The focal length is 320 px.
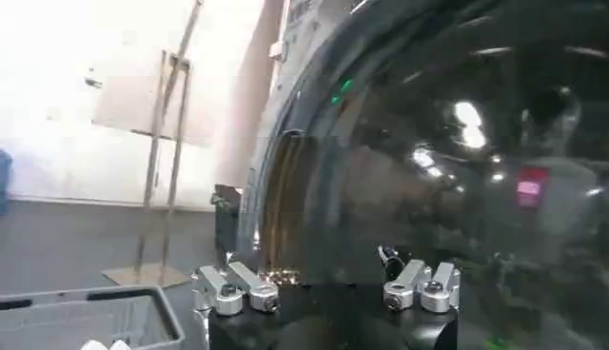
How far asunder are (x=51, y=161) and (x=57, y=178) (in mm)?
130

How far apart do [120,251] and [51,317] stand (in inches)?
40.49

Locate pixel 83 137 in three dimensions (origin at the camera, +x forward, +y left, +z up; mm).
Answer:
(2365, 1706, 332)

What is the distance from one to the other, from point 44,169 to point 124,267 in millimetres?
1412

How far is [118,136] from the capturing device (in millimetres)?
2485

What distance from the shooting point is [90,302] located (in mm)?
762

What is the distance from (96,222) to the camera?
2.079m

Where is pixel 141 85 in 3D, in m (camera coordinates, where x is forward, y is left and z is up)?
(1.312, 0.700, 0.403)

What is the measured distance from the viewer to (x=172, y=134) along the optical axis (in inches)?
56.24

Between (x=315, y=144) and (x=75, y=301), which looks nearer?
(x=315, y=144)

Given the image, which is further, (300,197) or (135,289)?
(135,289)

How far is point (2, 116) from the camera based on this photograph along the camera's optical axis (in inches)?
82.82

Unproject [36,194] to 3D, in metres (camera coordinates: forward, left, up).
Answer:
(2.264, 1.974, -0.096)

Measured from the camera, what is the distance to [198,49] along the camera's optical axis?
55.90 inches

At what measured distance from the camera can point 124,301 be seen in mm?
804

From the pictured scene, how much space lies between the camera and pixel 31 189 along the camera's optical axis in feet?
7.370

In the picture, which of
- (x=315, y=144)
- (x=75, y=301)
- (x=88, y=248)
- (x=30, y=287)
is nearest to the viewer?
(x=315, y=144)

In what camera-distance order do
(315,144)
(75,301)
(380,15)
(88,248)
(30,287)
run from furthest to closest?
(88,248) > (30,287) > (75,301) > (315,144) > (380,15)

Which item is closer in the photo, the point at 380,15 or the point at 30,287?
the point at 380,15

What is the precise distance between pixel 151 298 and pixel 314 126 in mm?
716

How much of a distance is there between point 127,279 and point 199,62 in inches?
39.91

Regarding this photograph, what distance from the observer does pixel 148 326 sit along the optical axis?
2.593ft

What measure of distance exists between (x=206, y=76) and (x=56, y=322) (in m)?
1.106
